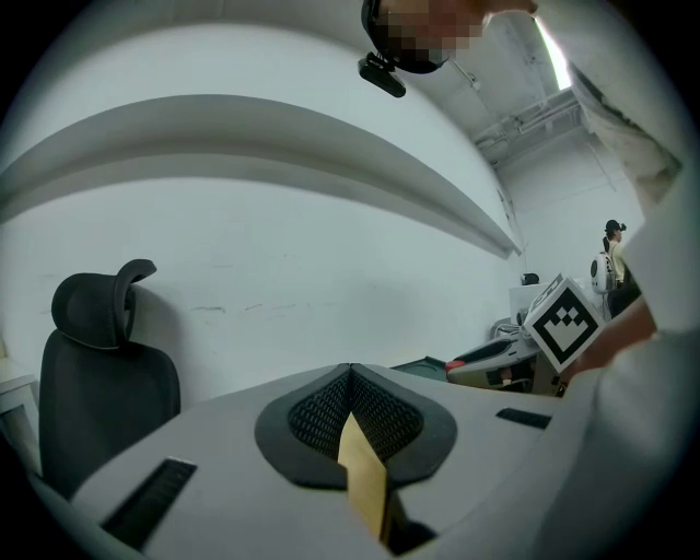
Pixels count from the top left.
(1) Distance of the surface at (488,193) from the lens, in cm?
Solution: Somewhere near 102.6 centimeters.
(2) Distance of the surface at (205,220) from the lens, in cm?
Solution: Somewhere near 30.9 centimeters.
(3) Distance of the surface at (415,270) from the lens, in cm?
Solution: Somewhere near 62.8 centimeters.
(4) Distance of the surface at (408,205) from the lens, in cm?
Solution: Somewhere near 67.6 centimeters.
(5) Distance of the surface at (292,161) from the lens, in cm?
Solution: Somewhere near 43.5 centimeters.
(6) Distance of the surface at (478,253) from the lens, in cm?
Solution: Somewhere near 104.7 centimeters.
